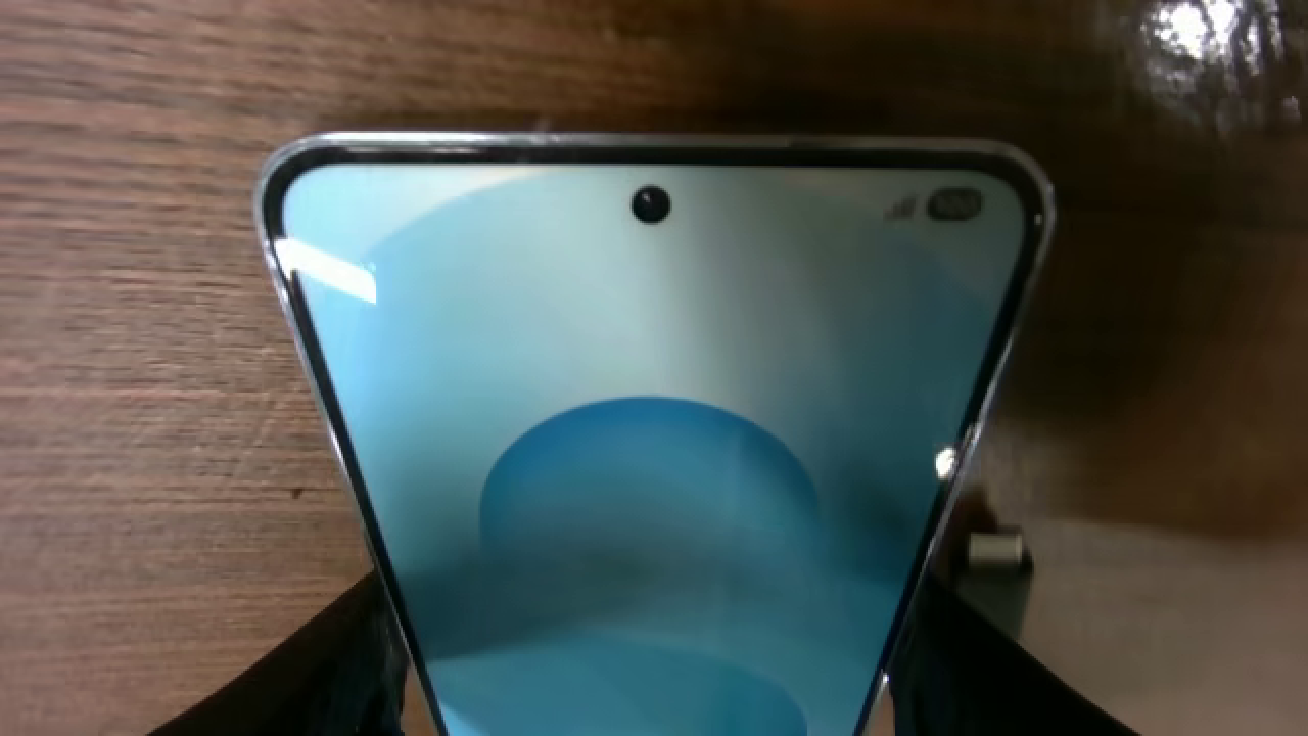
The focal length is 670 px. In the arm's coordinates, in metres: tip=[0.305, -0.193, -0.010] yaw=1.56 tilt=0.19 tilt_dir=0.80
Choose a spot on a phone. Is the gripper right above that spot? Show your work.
Phone: pixel (650, 338)
Spot straight below the gripper: (648, 604)
Offset right in the image ≈ -0.001 m
Offset up in the image ≈ 0.049 m
Image right, in the arm's axes = (cos(yaw), sin(yaw)) = (cos(1.56), sin(1.56)) = (0.011, 1.000)
Image up, in the arm's axes = (-sin(yaw), cos(yaw)) = (-1.000, 0.011)
Move = offset right · image right + offset up · image up = -0.001 · (0.011, 1.000) + 0.049 · (-1.000, 0.011) = (-0.049, 0.000) m
Target = tip + move = (0.305, -0.193) + (-0.049, 0.000) = (0.256, -0.193) m
Length of the move = √((-0.049)² + 0.000²) = 0.049 m
Lined up (within 0.02 m)? 0.049 ≥ 0.02, so no
